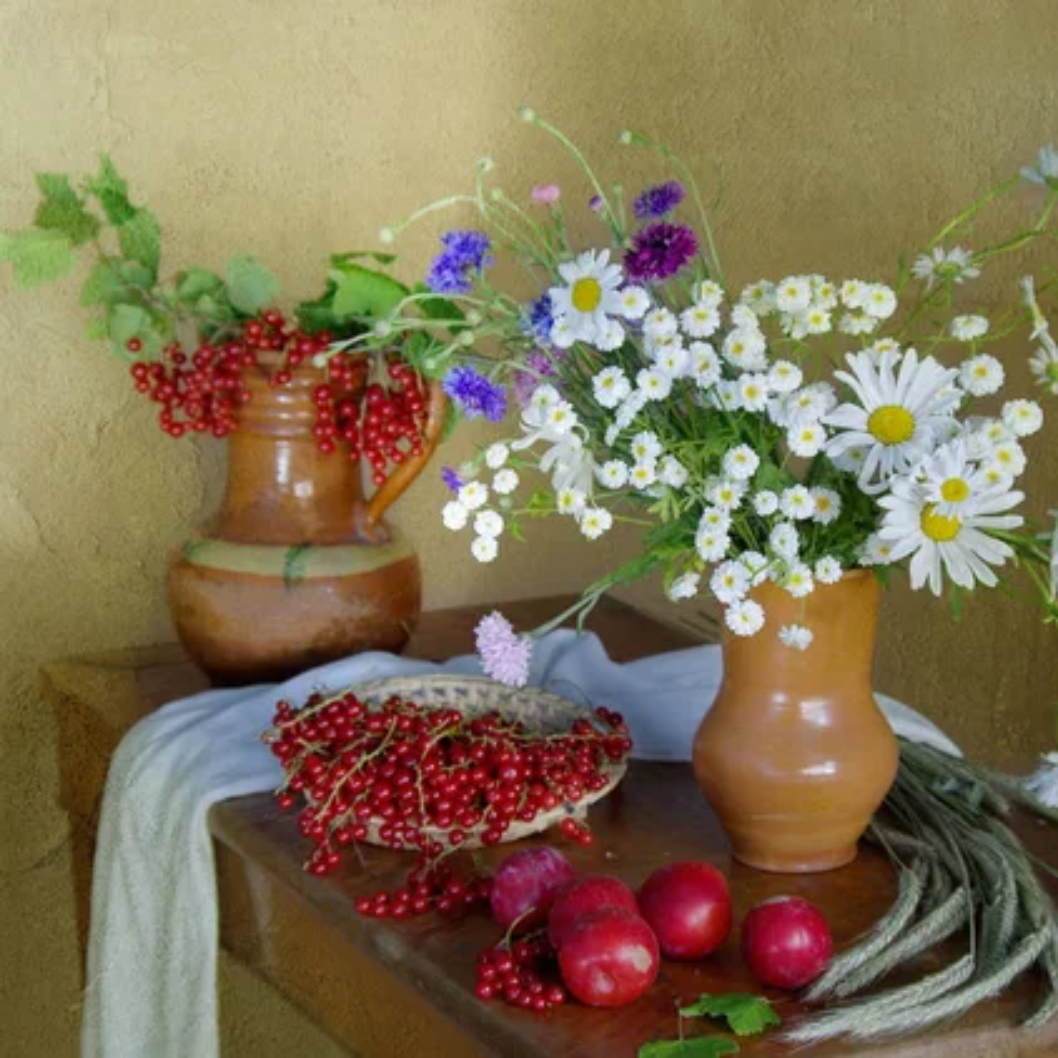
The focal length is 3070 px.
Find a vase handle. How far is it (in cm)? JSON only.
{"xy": [417, 462], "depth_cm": 179.6}
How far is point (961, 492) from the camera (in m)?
1.43
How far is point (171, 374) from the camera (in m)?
1.83
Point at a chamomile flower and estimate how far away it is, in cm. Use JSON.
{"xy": [891, 414], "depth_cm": 145.1}
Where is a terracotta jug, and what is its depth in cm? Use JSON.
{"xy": [297, 547], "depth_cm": 180.3}
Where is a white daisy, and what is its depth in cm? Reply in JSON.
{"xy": [946, 535], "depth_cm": 143.3}
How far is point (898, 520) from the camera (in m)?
1.43
